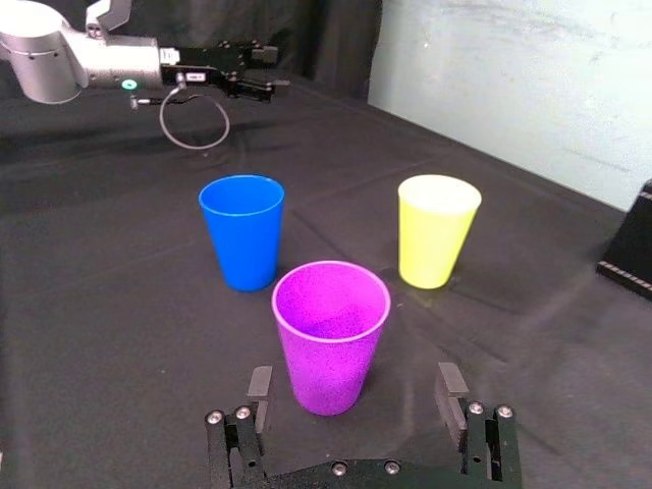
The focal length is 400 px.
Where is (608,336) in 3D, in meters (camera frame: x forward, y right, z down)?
(0.314, 0.220, 0.068)

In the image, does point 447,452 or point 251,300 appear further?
point 251,300

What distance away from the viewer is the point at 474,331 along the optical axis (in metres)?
0.31

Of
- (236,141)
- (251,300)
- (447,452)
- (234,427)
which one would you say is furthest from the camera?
(236,141)

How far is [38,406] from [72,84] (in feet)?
1.18

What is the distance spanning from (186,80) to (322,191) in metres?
0.20

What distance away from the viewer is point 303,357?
0.20 metres

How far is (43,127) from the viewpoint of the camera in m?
0.61

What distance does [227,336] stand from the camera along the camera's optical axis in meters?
0.30

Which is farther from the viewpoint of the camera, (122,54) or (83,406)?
(122,54)

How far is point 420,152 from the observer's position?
59.3 cm

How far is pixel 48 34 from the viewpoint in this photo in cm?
39.9

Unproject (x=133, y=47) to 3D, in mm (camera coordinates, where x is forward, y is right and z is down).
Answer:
(439, -216, -225)

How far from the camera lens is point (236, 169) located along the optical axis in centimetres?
52.2

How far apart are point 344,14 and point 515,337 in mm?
863

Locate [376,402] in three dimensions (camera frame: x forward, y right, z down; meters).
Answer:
(0.259, 0.030, 0.099)

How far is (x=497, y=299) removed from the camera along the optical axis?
34.4 centimetres

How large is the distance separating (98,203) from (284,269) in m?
0.24

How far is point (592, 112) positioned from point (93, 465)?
0.84 meters

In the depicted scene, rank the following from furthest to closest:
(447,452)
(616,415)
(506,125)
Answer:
(506,125) > (616,415) > (447,452)

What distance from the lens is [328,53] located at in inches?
38.26

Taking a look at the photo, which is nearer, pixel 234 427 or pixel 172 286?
pixel 234 427

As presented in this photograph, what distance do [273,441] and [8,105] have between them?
768mm
